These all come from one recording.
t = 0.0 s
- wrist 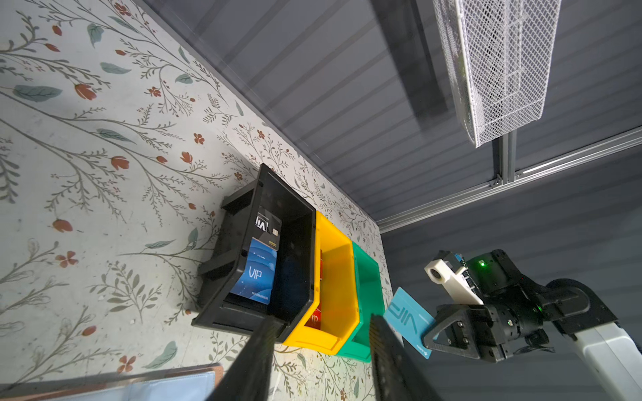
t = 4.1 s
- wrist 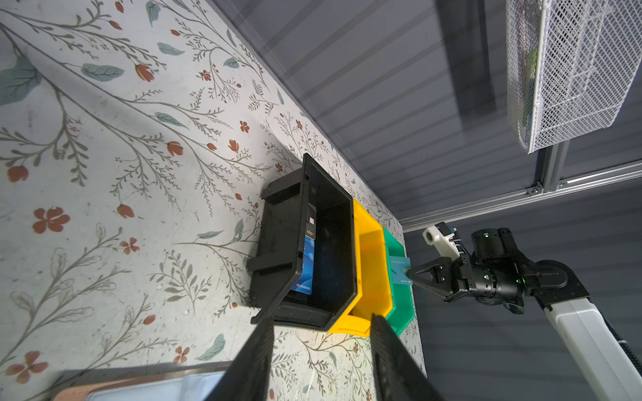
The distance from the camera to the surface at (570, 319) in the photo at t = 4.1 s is 349 mm.
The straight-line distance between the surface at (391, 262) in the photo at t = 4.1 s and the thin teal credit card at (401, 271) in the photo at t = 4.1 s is 26 mm.
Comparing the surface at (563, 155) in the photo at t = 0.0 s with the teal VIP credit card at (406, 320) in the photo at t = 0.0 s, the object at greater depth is the surface at (563, 155) in the photo at t = 0.0 s.
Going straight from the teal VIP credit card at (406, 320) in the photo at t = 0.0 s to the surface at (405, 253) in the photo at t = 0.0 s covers 520 mm.
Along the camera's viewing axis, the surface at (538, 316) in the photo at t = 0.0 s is 351 mm out.
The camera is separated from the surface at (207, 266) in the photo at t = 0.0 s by 248 mm.
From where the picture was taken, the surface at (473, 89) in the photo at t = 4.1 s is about 457 mm away.
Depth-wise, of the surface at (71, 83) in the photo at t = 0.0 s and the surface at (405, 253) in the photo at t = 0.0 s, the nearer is the surface at (71, 83) in the photo at t = 0.0 s.
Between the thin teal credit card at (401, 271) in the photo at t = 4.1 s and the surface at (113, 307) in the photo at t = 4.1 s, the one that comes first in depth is the surface at (113, 307) in the photo at t = 4.1 s.
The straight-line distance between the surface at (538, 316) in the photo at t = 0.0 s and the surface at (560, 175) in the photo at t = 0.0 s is 545 mm.
